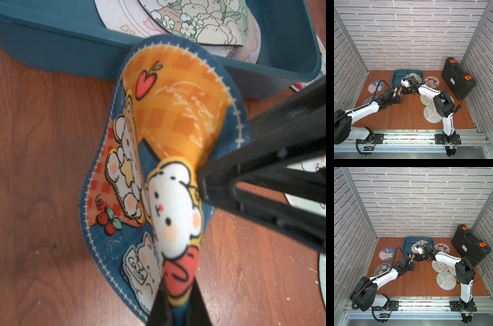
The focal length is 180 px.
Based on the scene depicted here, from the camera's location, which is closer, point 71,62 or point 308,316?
point 71,62

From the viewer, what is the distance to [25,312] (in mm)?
139

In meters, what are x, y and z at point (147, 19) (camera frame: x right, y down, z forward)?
(-0.016, -0.156, 0.219)

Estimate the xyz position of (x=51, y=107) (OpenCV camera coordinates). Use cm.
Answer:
(-9.8, -4.6, 17.5)

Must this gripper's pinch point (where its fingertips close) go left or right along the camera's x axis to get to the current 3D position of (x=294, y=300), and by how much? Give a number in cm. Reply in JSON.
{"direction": "right", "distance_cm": 15.3}

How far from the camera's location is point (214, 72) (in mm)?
79

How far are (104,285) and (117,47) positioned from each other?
178 mm

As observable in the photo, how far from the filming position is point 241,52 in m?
0.254

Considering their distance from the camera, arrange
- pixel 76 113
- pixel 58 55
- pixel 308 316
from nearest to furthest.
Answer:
pixel 58 55, pixel 76 113, pixel 308 316

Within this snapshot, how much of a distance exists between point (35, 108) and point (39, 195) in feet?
0.234

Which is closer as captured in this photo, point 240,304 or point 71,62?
point 71,62

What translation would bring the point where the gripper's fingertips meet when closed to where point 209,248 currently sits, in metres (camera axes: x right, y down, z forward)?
(0.040, 0.033, 0.095)

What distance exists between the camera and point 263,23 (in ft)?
0.924

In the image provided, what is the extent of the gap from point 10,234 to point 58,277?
4.6cm

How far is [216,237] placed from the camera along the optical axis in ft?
0.637

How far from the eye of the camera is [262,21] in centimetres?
28.3

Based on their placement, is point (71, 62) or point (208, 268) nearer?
point (71, 62)

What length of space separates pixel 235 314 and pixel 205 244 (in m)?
0.075

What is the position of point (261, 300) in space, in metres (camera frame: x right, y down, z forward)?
(0.112, 0.145, 0.194)

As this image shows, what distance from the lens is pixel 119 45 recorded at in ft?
0.446

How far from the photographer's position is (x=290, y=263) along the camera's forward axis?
0.711 ft

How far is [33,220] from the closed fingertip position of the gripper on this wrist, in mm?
125

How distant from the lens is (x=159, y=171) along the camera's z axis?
0.223 ft

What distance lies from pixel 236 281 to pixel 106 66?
24.0 centimetres

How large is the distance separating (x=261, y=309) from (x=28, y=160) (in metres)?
0.270

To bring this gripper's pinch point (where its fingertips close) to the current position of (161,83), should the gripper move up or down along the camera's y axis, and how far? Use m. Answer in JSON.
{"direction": "up", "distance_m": 0.085}

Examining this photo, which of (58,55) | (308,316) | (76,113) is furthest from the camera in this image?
(308,316)
